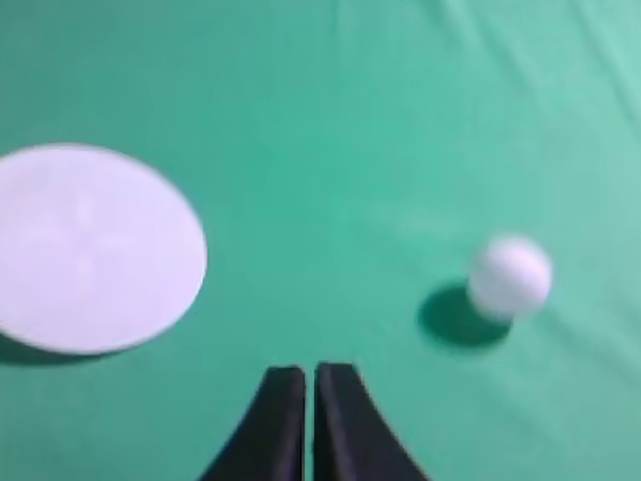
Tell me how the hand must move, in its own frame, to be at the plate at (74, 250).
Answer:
4.3 in to the left, then 2.7 in down, then 9.0 in forward.
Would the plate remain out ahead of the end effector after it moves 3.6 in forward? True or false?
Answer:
True.
